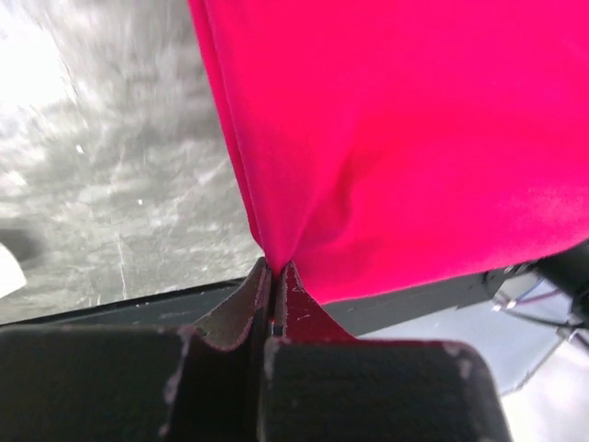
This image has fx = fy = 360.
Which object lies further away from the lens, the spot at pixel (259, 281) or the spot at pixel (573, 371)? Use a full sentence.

Comparing how far the spot at pixel (259, 281) and the spot at pixel (573, 371) are from the camera, the farther is the spot at pixel (573, 371).

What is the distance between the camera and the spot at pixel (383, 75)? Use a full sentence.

The spot at pixel (383, 75) appears at a camera distance of 20.2 cm.

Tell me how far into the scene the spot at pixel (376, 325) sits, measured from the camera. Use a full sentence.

The scene depth at the spot at pixel (376, 325) is 40.9 cm.

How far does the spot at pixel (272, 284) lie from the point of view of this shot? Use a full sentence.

The depth of the spot at pixel (272, 284) is 11.5 cm.

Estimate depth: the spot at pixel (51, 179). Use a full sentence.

Along the camera's viewing axis, the spot at pixel (51, 179) is 19.2 cm out.

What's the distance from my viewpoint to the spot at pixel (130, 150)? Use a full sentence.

The camera sees the spot at pixel (130, 150) at a depth of 19.9 cm.

